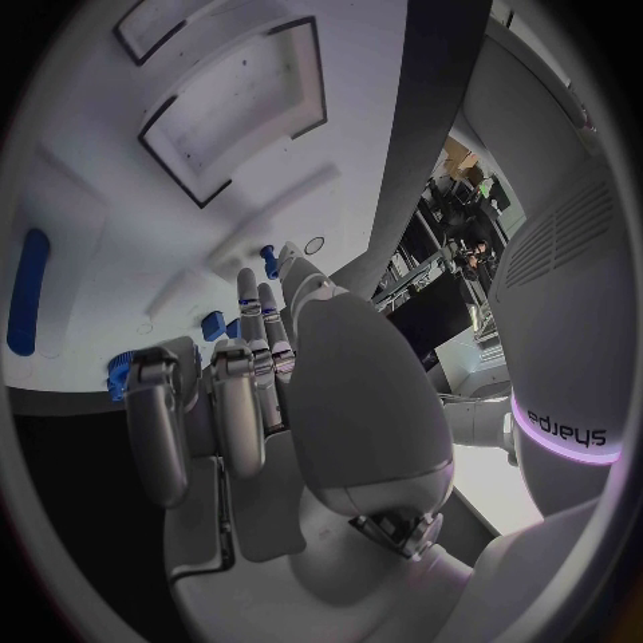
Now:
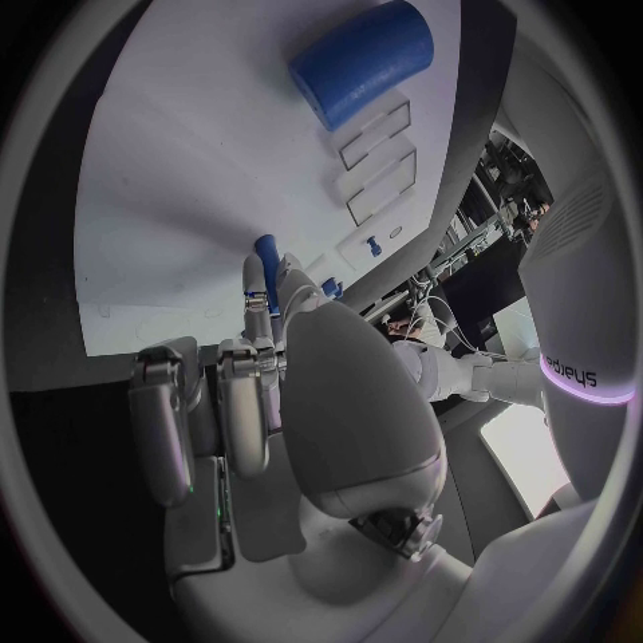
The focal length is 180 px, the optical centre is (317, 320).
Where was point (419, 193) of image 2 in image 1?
[351, 185]
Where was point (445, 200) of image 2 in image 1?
[390, 214]
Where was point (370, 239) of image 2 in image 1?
[267, 254]
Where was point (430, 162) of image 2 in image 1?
[367, 126]
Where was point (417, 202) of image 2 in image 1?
[348, 202]
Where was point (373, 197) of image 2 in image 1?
[223, 141]
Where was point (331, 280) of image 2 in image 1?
[216, 319]
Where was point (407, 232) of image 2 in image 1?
[337, 253]
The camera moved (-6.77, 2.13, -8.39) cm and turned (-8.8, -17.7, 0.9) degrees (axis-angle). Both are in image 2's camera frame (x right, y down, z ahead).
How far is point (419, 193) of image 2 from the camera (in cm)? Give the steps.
Same point in image 1: (351, 185)
Lens distortion: too large to triangulate
Depth: about 18.5 cm
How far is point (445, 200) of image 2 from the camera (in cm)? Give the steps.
Same point in image 1: (390, 214)
Lens distortion: too large to triangulate
Depth: about 24.4 cm
